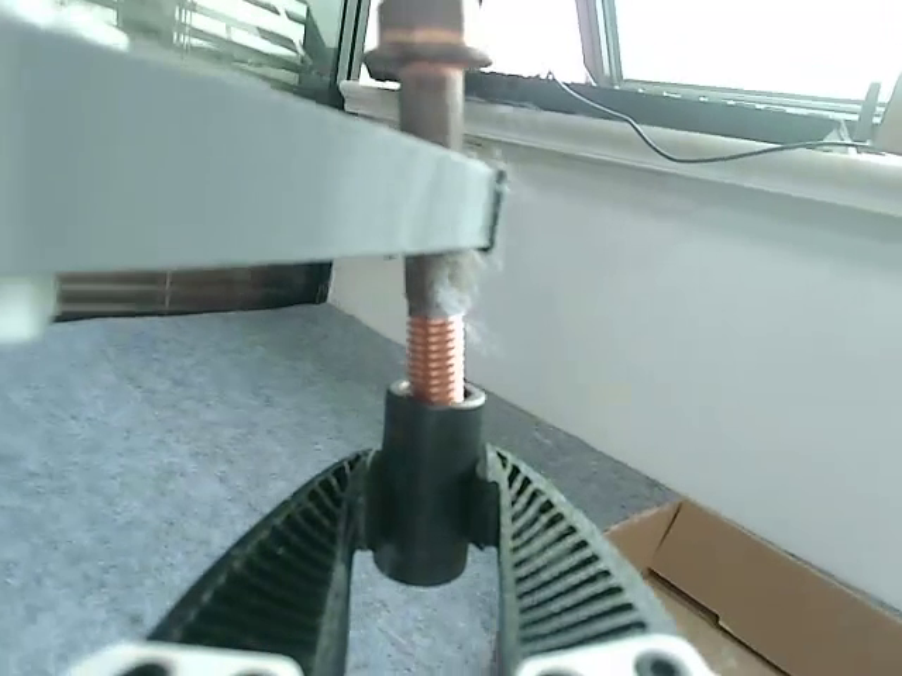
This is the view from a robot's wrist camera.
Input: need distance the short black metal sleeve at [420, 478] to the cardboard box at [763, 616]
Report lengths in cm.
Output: 31.0 cm
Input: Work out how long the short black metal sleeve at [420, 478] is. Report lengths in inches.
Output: 1.3 in
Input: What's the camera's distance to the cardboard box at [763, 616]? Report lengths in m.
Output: 0.344 m
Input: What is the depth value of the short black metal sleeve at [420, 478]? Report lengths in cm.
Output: 11.5 cm
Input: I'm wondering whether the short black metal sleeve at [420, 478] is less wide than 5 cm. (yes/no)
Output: Yes
